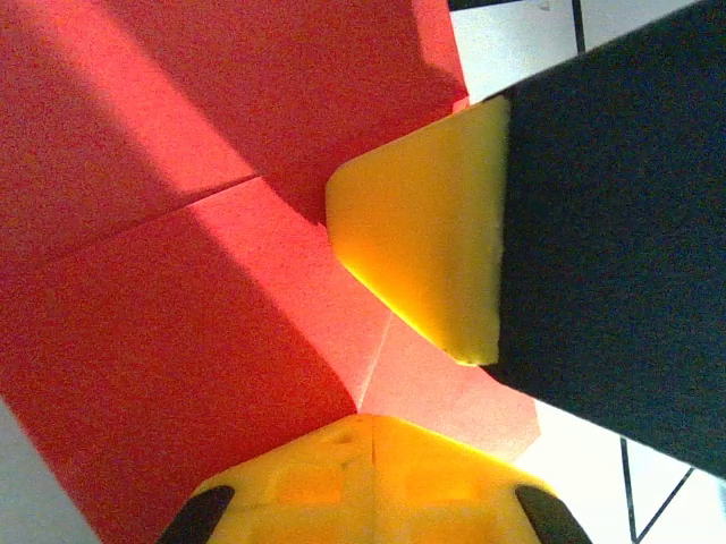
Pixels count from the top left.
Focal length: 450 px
1. Out of point 377,407 and the red paper @ 171,341, which is closer in? Use a full sentence.
Looking at point 377,407 and the red paper @ 171,341, what sits nearer the lens is the red paper @ 171,341.
2. I'd like the distance from the camera to point 222,466. Answer in inches. A rough figure will do. Use a full sentence.
Relative to the camera, point 222,466 sits at a depth of 3 inches.
3. Could you estimate how far point 484,241 is from the camera (inches)? A rough figure will do. Use a full sentence.
The camera sees point 484,241 at a depth of 2 inches.
4. What's the distance from my viewpoint to point 332,226 (inches)? A rough figure will do. Use a full sentence.
The z-distance from the camera to point 332,226 is 3 inches.
5. distance camera point 357,66
Answer in inches. A rough figure will do. Use a full sentence.
The distance from the camera to point 357,66 comes out to 3 inches.
6. Who's farther from the camera here, point 668,84 or point 296,210? Use a full sentence.
From the camera's viewpoint, the farther of point 668,84 and point 296,210 is point 296,210.
7. how far away is the red paper @ 171,341 from point 357,66
Answer in inches. A rough figure will do. Tell me briefly.
Straight-line distance, point 357,66 to the red paper @ 171,341: 2 inches.
8. In the actual world, point 668,84 is how far from point 296,210 (inches)? A rough figure will do. Use a full sentence.
The distance from point 668,84 to point 296,210 is 2 inches.
